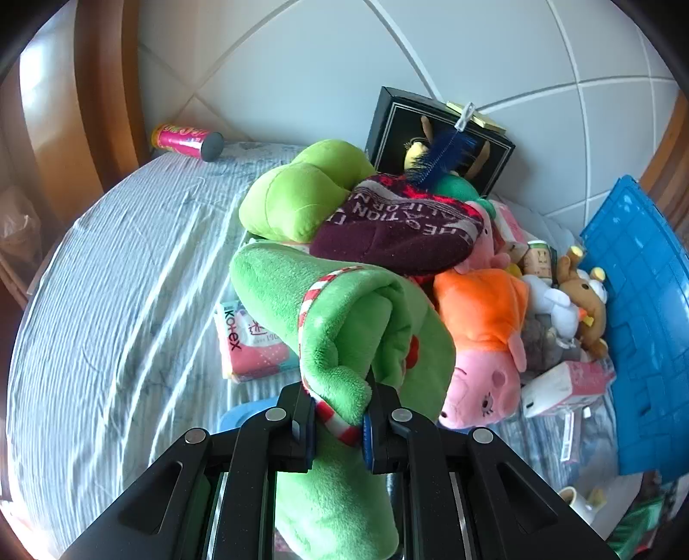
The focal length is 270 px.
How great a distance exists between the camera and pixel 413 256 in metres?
0.247

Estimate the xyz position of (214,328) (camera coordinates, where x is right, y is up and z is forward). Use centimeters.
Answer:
(-14.2, -3.8, 27.4)

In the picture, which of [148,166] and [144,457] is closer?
[144,457]

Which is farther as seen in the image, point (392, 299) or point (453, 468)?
point (392, 299)

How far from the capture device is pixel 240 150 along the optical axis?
0.507 m

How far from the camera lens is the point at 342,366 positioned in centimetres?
9.2

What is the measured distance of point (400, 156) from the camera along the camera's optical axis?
46.4 centimetres

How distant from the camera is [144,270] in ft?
0.979

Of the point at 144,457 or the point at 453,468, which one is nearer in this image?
the point at 453,468

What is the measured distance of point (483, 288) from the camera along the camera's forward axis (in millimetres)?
268

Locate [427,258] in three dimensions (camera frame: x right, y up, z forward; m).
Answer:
(0.084, 0.036, 0.245)

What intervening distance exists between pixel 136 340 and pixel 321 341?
283 mm

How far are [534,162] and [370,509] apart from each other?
2.744 ft

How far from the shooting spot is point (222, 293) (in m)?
0.302

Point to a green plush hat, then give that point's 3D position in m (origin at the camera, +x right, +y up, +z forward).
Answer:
(345,327), at (0.002, -0.012, 0.100)

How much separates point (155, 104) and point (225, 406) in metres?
0.722

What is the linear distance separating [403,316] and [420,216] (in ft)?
0.666

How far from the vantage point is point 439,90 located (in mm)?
432
